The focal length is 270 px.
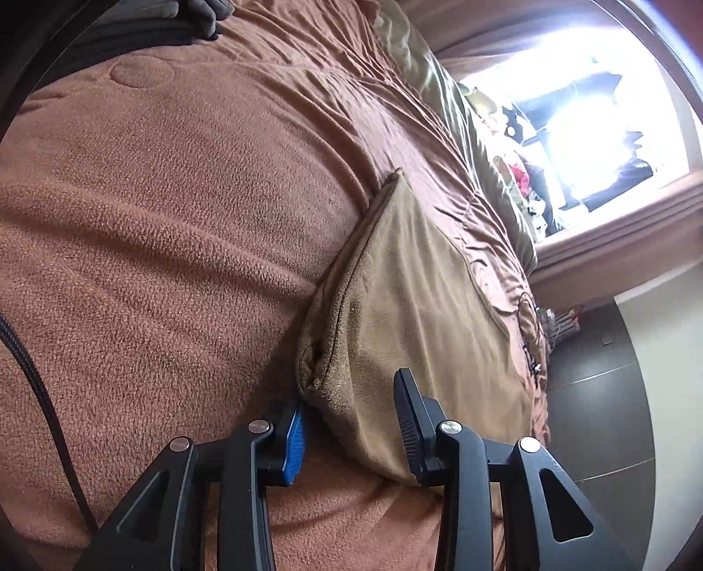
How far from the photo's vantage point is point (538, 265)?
4.764 feet

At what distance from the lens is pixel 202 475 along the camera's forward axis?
0.194 feet

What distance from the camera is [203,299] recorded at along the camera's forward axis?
4.01 inches

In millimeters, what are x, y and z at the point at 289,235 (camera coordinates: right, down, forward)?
(-37, -40, 152)

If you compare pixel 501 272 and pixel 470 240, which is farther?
pixel 501 272

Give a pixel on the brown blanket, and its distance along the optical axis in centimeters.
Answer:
[176, 246], 9.5 centimeters

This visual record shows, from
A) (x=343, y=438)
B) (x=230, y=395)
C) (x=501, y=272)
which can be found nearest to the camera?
(x=230, y=395)

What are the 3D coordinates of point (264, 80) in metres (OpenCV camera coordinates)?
(-0.083, -0.212, 0.179)

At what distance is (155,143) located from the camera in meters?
0.096

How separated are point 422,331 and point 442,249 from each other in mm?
157

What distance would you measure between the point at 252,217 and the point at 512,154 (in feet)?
5.958

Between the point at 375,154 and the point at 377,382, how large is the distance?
281 millimetres

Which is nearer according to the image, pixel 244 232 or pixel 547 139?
pixel 244 232

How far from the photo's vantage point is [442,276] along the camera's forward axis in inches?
11.43

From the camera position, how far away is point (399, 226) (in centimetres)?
22.7

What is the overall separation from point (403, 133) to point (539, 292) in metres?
1.641

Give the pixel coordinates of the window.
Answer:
[585, 132]

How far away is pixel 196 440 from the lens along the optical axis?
0.079 meters

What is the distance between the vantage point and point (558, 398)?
1361 millimetres

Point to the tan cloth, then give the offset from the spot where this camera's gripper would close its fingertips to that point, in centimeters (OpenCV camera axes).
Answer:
[422,308], offset (5.8, -3.2, 8.9)
